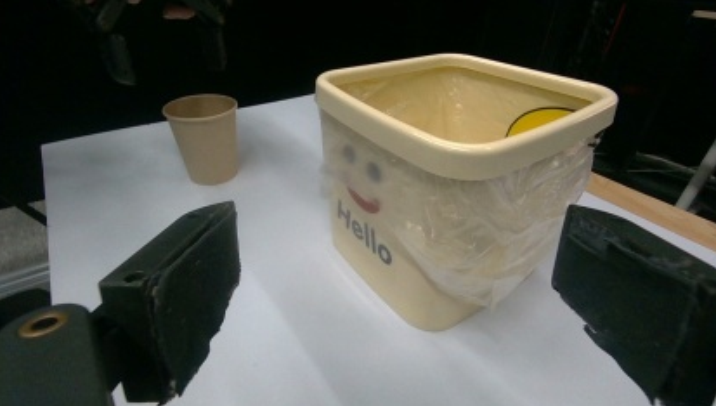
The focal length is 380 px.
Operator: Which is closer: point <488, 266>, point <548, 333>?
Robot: Point <488, 266>.
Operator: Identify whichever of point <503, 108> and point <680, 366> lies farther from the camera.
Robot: Point <503, 108>.
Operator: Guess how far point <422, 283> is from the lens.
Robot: 24.4 centimeters.
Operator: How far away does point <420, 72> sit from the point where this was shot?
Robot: 32.4 centimeters.
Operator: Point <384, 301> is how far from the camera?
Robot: 28.8 centimeters.
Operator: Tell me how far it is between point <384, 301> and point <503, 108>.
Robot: 18.7 centimeters.
